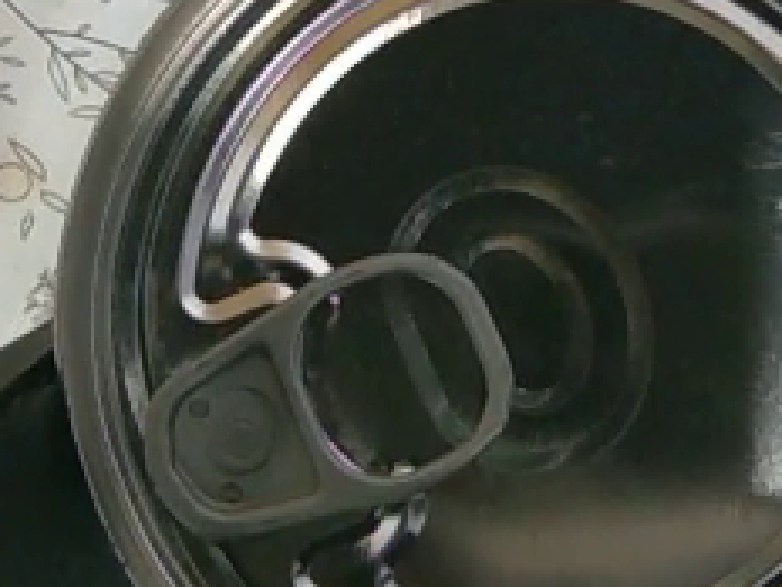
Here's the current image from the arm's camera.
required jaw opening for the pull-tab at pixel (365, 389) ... 1.8 cm
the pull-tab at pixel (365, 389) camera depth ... 11.2 cm
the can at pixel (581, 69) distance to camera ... 11.6 cm
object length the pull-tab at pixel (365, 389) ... 3.0 cm
